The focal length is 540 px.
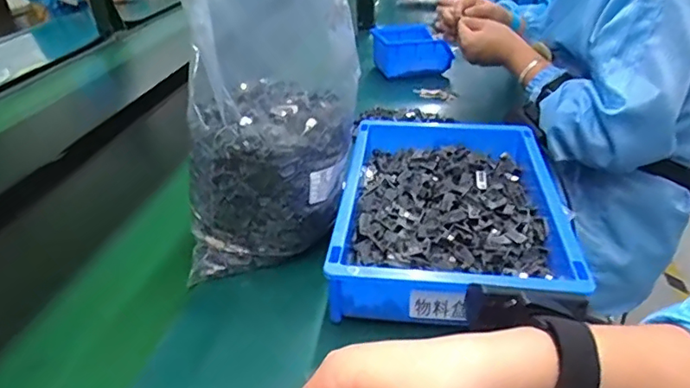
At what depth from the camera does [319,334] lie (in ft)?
1.55

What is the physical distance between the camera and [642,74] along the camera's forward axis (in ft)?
2.12

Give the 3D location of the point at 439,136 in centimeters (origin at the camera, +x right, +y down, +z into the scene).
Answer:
(11.8, -7.1, 67.4)

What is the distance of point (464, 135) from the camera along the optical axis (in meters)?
0.67

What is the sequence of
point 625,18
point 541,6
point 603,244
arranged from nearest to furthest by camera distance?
point 625,18 → point 603,244 → point 541,6

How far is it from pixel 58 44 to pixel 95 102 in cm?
98.6

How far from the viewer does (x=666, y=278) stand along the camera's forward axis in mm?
1635

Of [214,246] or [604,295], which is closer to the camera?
[214,246]

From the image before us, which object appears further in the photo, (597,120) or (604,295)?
(604,295)

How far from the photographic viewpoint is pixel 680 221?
0.84 meters

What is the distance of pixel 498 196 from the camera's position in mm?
582

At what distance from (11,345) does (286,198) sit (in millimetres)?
389

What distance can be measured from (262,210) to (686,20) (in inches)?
20.39

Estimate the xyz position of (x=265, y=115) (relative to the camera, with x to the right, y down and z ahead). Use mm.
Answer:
(-75, -75, 515)

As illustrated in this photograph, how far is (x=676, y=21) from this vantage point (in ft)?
2.01

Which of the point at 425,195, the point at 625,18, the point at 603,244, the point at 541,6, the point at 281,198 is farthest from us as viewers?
the point at 541,6

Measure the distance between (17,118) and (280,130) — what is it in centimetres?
107.1

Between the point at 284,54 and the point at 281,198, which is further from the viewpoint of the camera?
the point at 284,54

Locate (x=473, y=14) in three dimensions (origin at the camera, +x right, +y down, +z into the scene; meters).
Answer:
(0.204, -0.286, 0.863)

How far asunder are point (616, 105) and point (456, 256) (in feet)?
1.07

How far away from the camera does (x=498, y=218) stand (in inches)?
21.39

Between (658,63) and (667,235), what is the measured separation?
0.33 meters

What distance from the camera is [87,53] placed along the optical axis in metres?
1.34
